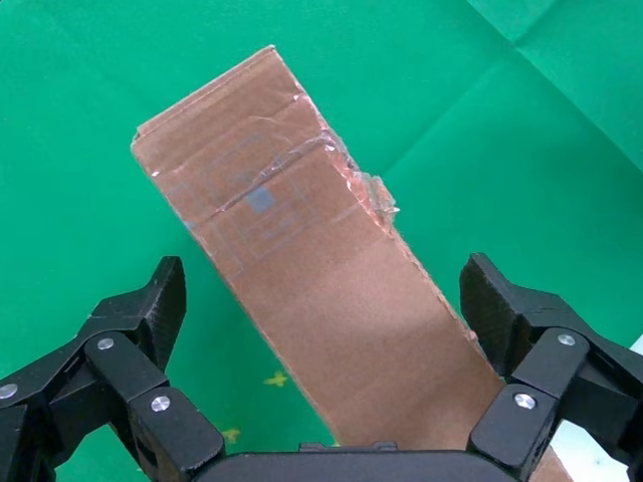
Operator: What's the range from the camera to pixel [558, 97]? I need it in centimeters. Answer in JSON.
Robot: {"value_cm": 38.6}
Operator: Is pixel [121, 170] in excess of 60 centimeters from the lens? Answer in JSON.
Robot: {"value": false}
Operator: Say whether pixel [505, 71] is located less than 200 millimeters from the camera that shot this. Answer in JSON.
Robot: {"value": false}
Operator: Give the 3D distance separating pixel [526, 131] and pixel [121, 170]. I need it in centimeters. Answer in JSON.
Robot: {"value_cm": 33.3}
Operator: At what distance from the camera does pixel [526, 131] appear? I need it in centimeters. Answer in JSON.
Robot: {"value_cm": 38.1}
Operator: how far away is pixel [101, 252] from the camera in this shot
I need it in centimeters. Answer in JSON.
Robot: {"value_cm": 32.2}
